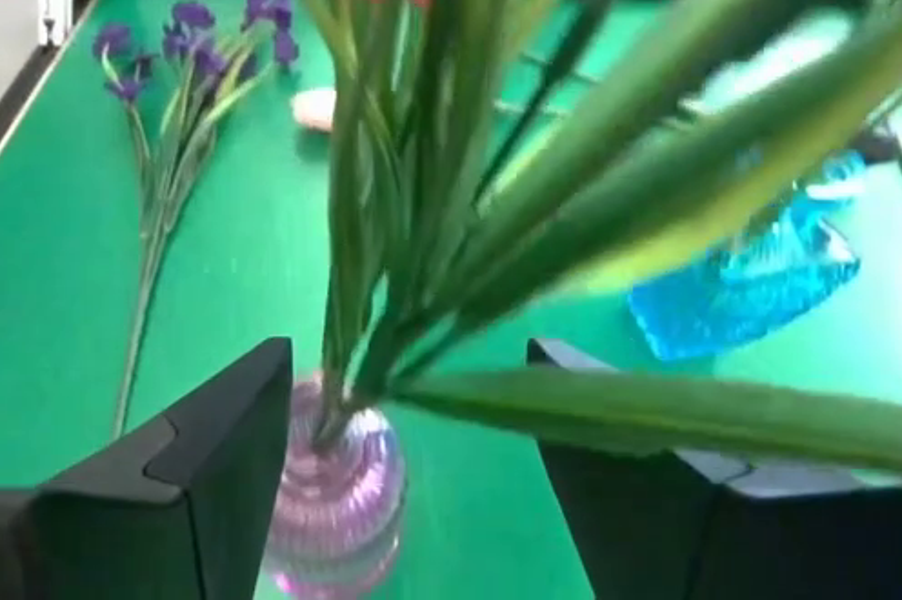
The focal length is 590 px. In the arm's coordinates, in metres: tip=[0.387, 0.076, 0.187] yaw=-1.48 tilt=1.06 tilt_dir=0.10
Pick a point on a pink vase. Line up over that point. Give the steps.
Pink vase: pixel (331, 546)
Going straight down, the gripper lands at: (424, 369)
Gap right in the image ≈ -0.022 m
Gap up in the image ≈ -0.004 m
Image right, in the arm's axes = (cos(yaw), sin(yaw)) = (cos(-1.48), sin(-1.48)) = (0.091, -0.996)
Image up, in the arm's axes = (-sin(yaw), cos(yaw)) = (0.996, 0.091)
Move = gap right × image right + gap up × image up = -0.022 × (0.091, -0.996) + (-0.004) × (0.996, 0.091) = (-0.006, 0.022) m
Goal = tip + move = (0.387, 0.076) + (-0.006, 0.022) = (0.381, 0.098) m
Length of the move = √((-0.006)² + 0.022²) = 0.023 m
Already lined up (within 0.02 m)? 0.023 ≥ 0.02, so no
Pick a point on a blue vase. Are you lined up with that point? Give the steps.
Blue vase: pixel (708, 308)
Going straight down, the gripper lands at: (424, 369)
Gap right in the image ≈ 0.145 m
Gap up in the image ≈ 0.105 m
Image right, in the arm's axes = (cos(yaw), sin(yaw)) = (cos(-1.48), sin(-1.48)) = (0.091, -0.996)
Image up, in the arm's axes = (-sin(yaw), cos(yaw)) = (0.996, 0.091)
Move = gap right × image right + gap up × image up = 0.145 × (0.091, -0.996) + 0.105 × (0.996, 0.091) = (0.118, -0.135) m
Goal = tip + move = (0.387, 0.076) + (0.118, -0.135) = (0.505, -0.059) m
Length of the move = √(0.118² + (-0.135)²) = 0.179 m
Lined up (within 0.02 m)? 0.179 ≥ 0.02, so no
